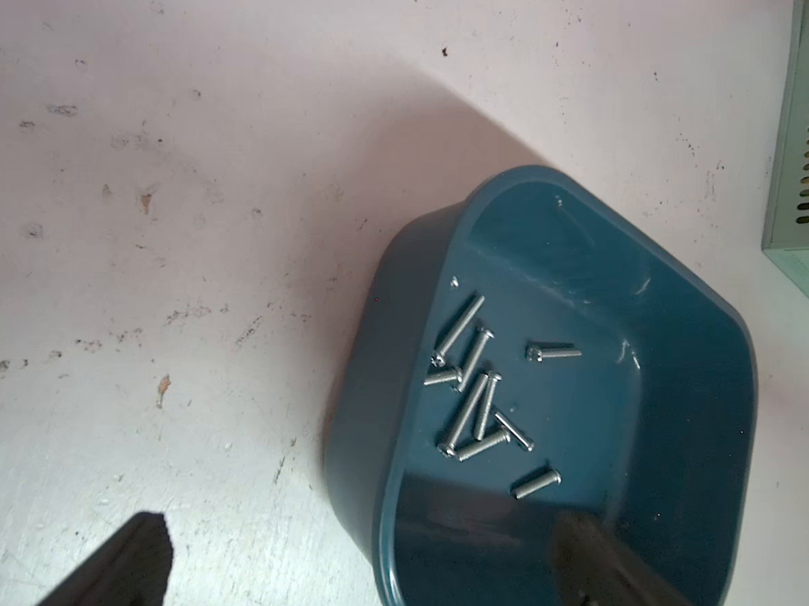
- gripper lateral delta to the screw seen at (472,309): Right 5.9 centimetres.
- the screw seen at (472,309) distance from viewpoint: 23.3 centimetres.
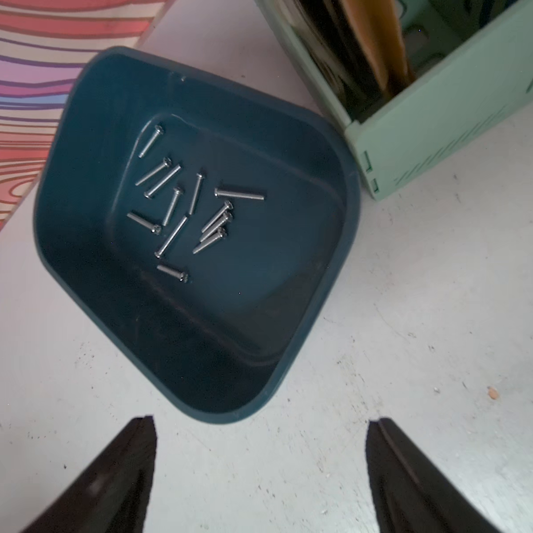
- gripper lateral delta to the screw seen at (158,128): Left 10.6 centimetres.
- the storage box seen at (513,52) distance from viewpoint: 10.9 centimetres.
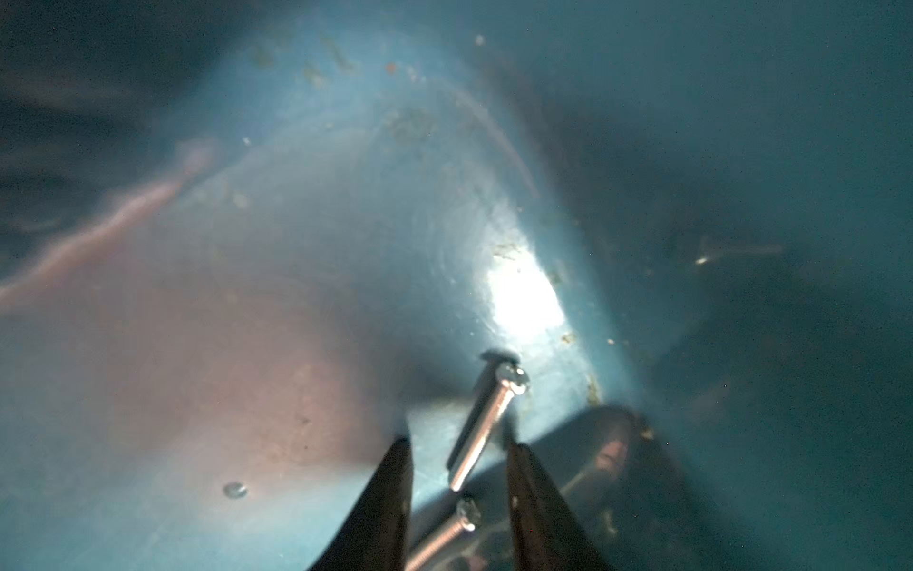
- gripper lateral delta to the thin screw seen at (511,377): Right 1.5 centimetres.
- the thin screw seen at (511,377) distance from viewpoint: 8.9 centimetres.
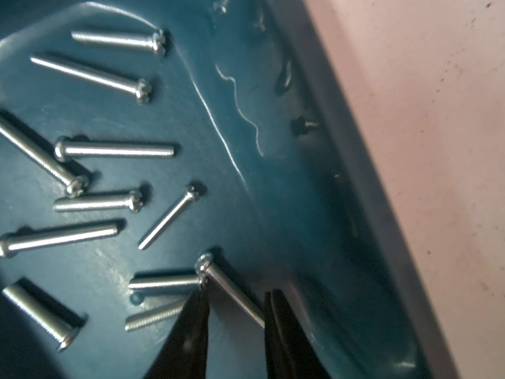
- gripper lateral delta to the screw seen at (75,183): Left 6.7 centimetres.
- the screw seen at (75,183) distance from viewpoint: 9.3 centimetres.
